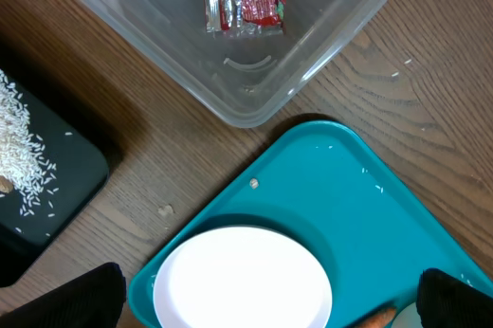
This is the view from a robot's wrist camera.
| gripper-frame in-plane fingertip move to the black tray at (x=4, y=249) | left: 27.7 centimeters and down: 13.9 centimeters |
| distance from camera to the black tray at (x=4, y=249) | 31.5 centimeters |
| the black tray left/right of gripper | left |
